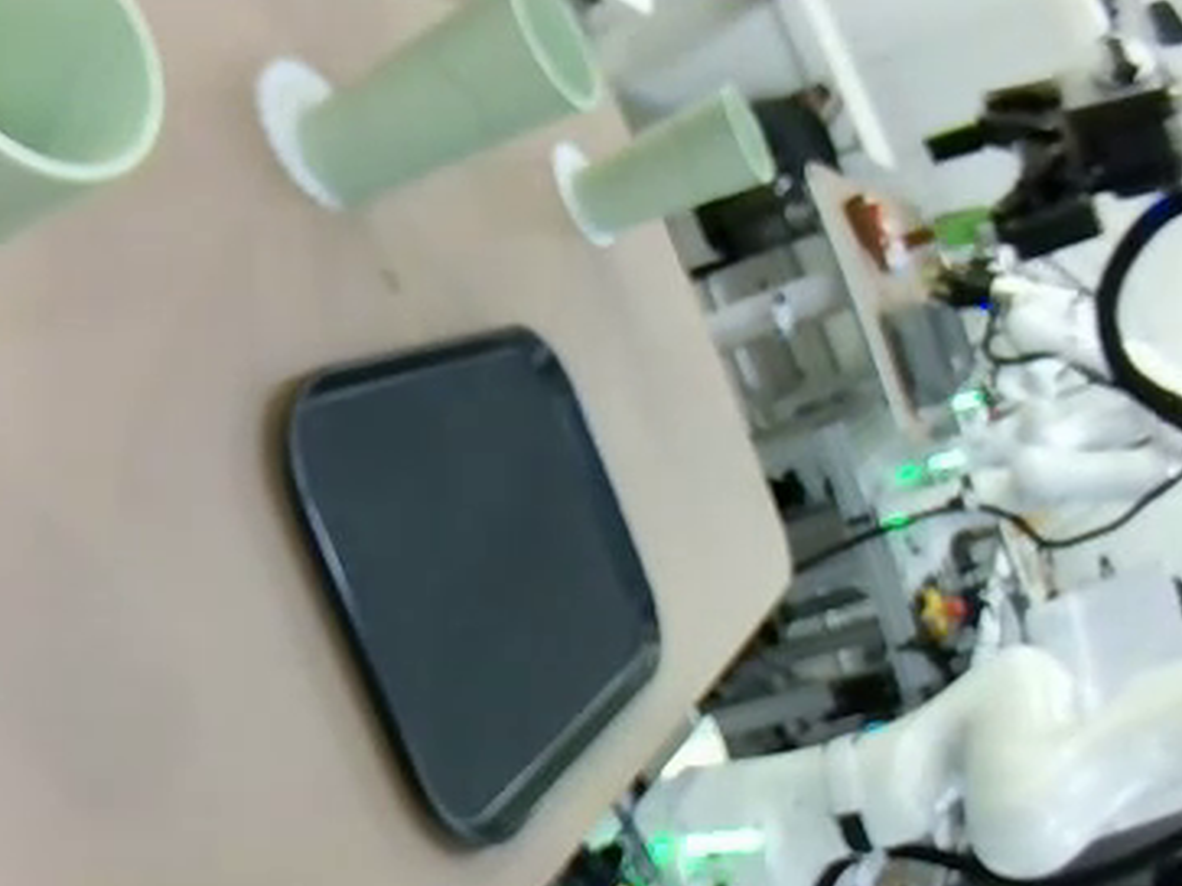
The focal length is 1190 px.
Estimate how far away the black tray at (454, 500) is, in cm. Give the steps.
Actual size ≈ 26.0 cm
Edges: (400, 357), (560, 770)
Apparent size = √((560 - 400)² + (770 - 357)²) = 443 px
Distance from the camera = focal length × actual size / apparent size = 1190 × 26.0 / 443 = 69.8 cm
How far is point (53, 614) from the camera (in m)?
0.422
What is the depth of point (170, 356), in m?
0.516
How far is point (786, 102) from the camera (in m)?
3.561
